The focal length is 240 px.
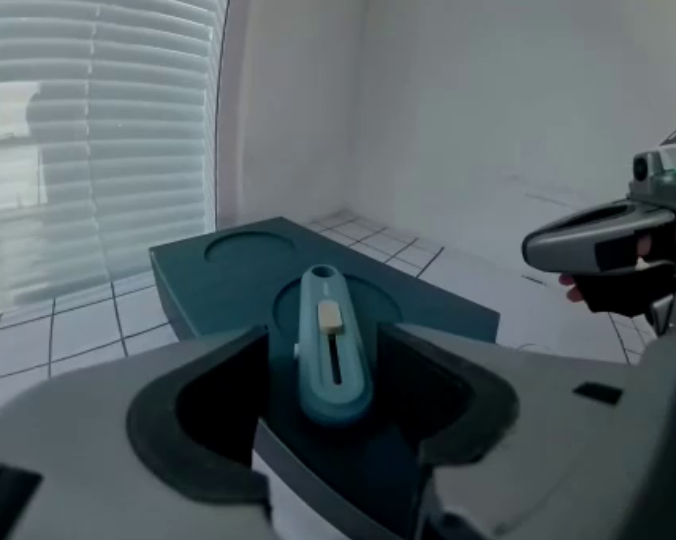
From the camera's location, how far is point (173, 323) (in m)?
0.170

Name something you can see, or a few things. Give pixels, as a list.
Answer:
- utility knife (323,341)

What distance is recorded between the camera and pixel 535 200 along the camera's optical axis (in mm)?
298

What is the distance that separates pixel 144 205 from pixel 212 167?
0.320 ft

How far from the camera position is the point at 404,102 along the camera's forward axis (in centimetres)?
35.2

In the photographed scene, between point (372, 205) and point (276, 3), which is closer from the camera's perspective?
point (276, 3)

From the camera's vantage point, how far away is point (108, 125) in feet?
0.513

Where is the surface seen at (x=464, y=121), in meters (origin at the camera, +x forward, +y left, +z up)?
(0.312, -0.210, 0.228)

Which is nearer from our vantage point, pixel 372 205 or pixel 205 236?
pixel 205 236

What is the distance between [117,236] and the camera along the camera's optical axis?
216 mm

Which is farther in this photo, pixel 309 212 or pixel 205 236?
pixel 309 212

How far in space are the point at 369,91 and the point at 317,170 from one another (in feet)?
0.646

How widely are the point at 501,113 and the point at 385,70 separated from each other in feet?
0.735

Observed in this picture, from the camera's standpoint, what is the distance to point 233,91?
8.76 inches

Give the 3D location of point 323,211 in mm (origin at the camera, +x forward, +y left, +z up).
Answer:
(454, 27, 113)

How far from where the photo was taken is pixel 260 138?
11.11 inches

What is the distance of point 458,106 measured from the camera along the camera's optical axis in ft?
1.008

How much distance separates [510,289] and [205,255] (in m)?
0.376
